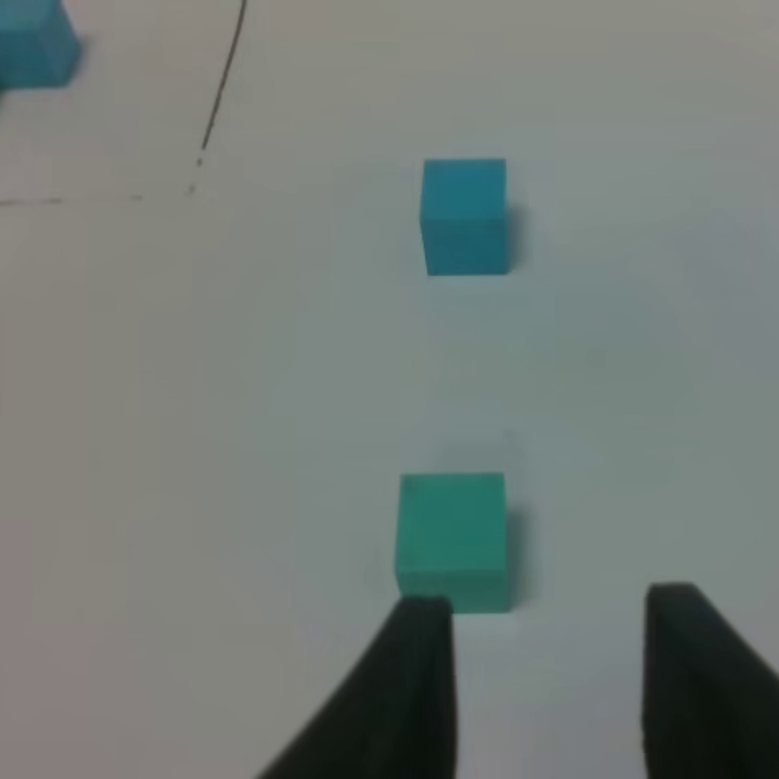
What is the Euclidean distance from the gripper fingertips to the teal block @ (451,541)? Use a full sentence.
The gap from the gripper tips to the teal block @ (451,541) is around 9.2 inches.

How much do the fingers need to go left or right to get in line with the blue block @ (466,216)? Use a full sentence.
Lining my fingers up with the blue block @ (466,216) takes a sideways move of 0.7 inches left.

How far ahead of your fingertips is the blue block @ (466,216), counting only the way the gripper faces? Use a full sentence.
To be level with the blue block @ (466,216), the gripper must still advance 13.8 inches.

